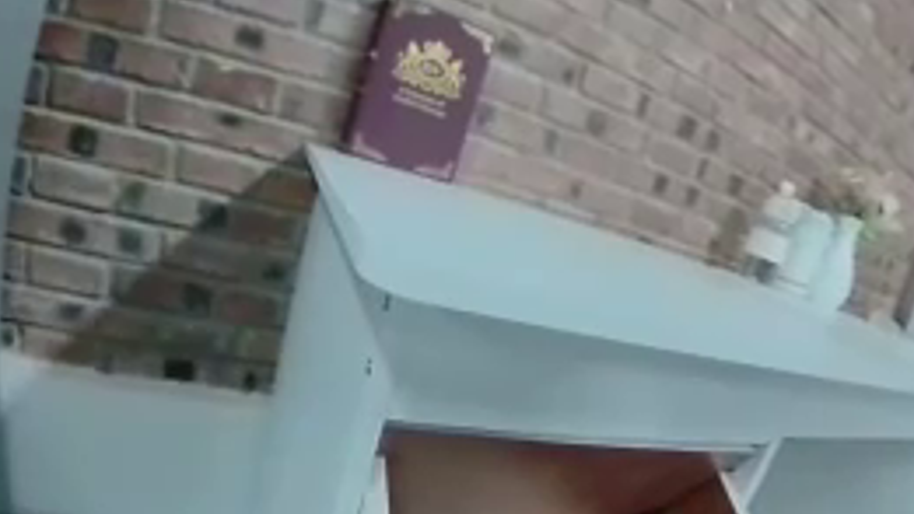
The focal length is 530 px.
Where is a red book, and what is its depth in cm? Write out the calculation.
Location: (421, 92)
Opposite edges: (362, 73), (473, 107)
Span in pixels = √((473 - 362)² + (107 - 73)²) = 116 px
Physical span ≈ 15.5 cm
Depth = focal length · physical span / span in pixels = 530 · 15.5 / 116 = 70.8 cm
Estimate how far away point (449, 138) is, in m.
0.71
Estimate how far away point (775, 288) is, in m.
1.00
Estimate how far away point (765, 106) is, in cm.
98.8
